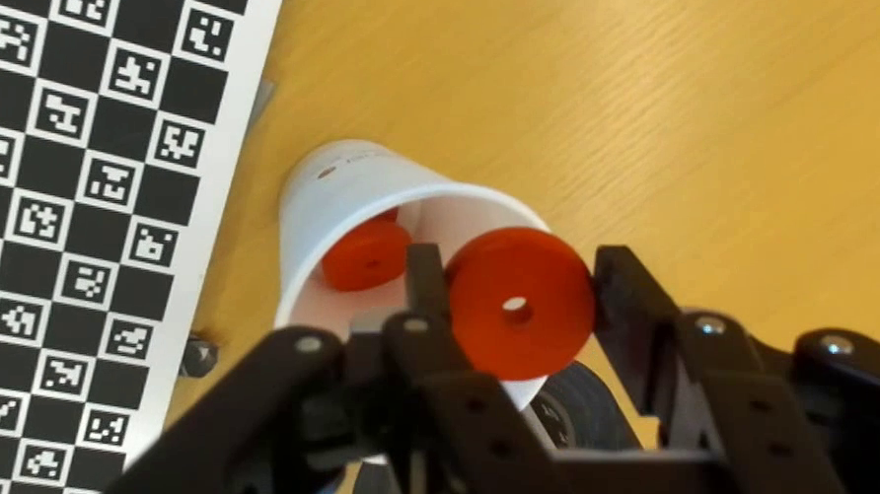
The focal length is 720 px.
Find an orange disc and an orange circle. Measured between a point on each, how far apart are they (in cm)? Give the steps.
Orange disc: pixel (520, 280), depth: about 16.3 cm
Orange circle: pixel (362, 263), depth: about 28.3 cm
Difference across the image: about 4.1 cm
Depth difference = 28.3 - 16.3 = 12.0 cm
Distance = sqrt(difference across the image^2 + depth difference^2) = sqrt(4.1^2 + 12.0^2) = 12.7 cm
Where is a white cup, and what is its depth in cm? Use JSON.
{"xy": [353, 179], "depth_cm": 22.5}
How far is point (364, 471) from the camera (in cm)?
31.7
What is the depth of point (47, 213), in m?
0.257
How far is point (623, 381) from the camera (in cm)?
14.7
